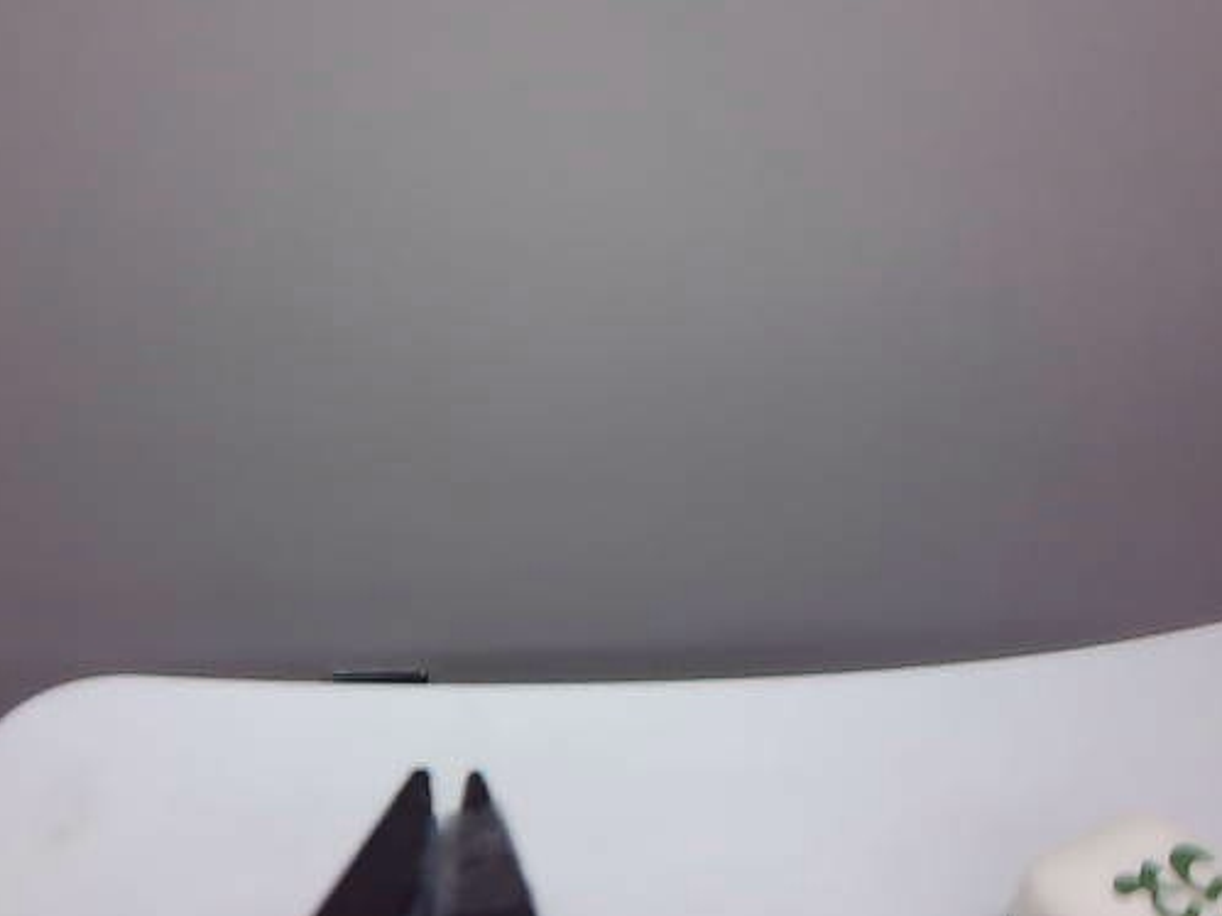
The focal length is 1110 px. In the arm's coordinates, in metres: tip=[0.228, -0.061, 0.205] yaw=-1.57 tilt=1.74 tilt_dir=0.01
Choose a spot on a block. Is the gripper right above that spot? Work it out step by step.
Block: at (1159, 900)
Where the gripper would land: below the image
Offset right in the image ≈ 0.227 m
Offset up in the image ≈ 0.216 m
Image right, in the arm's axes = (cos(yaw), sin(yaw)) = (cos(-1.57), sin(-1.57)) = (0.001, -1.000)
Image up, in the arm's axes = (-sin(yaw), cos(yaw)) = (1.000, 0.001)
Move = offset right · image right + offset up · image up = 0.227 · (0.001, -1.000) + 0.216 · (1.000, 0.001) = (0.216, -0.227) m
New position = tip + move = (0.228, -0.061) + (0.216, -0.227) = (0.444, -0.288) m
Distance to move = √(0.216² + (-0.227)²) = 0.313 m
Lined up (within 0.02 m)? 0.313 ≥ 0.02, so no
